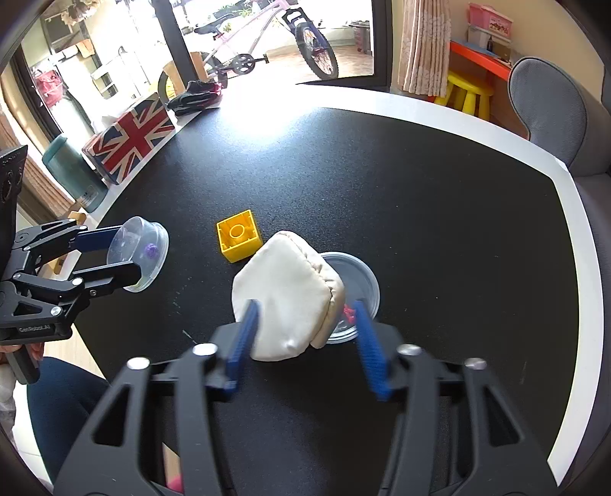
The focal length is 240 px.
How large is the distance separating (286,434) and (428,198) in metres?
0.228

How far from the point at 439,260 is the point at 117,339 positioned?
12.12 inches

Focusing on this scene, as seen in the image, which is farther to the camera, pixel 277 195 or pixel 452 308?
pixel 277 195

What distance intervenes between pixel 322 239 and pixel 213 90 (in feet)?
1.485

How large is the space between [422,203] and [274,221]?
0.138 m

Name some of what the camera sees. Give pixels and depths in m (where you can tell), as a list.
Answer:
- white pouch [285, 294]: 0.129 m
- red scrap [348, 314]
- green bottle [73, 176]
- clear lid [367, 282]

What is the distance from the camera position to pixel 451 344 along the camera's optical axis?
133 millimetres

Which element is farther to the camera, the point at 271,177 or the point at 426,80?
the point at 426,80

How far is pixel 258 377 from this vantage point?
5.64 inches

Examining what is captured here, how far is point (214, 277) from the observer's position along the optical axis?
0.619 feet

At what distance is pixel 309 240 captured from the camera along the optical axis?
0.193 metres

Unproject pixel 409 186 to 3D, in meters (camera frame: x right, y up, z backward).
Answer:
(0.102, 0.061, -0.209)

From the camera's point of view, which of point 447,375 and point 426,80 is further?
point 426,80

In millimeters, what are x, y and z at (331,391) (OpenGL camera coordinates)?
(17, -94, -133)

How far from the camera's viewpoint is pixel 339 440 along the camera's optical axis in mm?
113

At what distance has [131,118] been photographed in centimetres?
27.8

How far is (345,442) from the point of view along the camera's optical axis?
0.367 feet

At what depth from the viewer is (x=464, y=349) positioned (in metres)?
0.129
